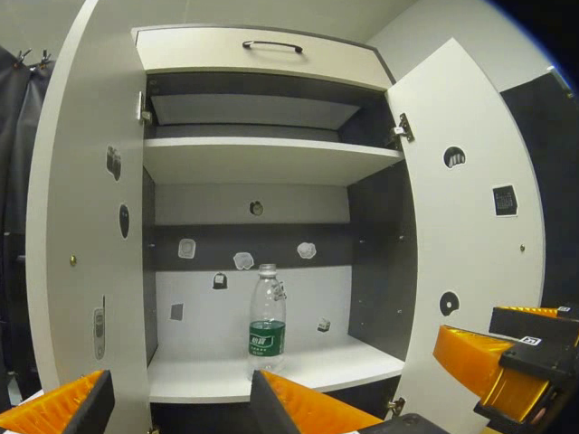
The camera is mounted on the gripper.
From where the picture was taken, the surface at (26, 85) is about 56 centimetres away.
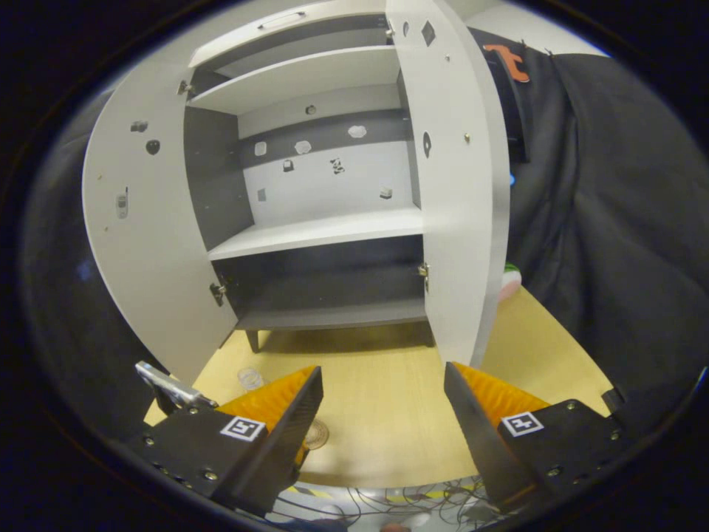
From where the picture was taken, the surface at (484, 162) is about 13 centimetres away.
